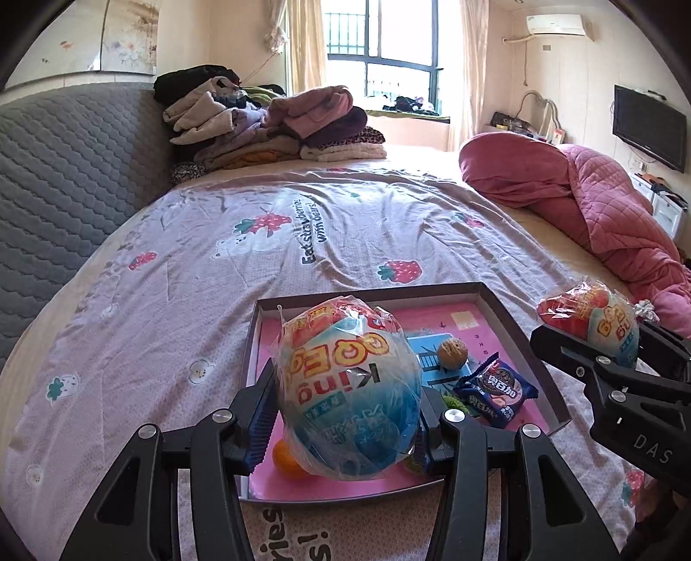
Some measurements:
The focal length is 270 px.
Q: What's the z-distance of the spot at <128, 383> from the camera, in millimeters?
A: 225mm
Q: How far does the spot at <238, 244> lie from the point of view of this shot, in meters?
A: 0.448m
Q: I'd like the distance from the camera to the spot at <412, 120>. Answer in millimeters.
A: 2288mm
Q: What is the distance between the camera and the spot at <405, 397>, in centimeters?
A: 7.4cm
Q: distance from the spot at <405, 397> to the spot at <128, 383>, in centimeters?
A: 31.5cm
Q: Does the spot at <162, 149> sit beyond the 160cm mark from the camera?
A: No
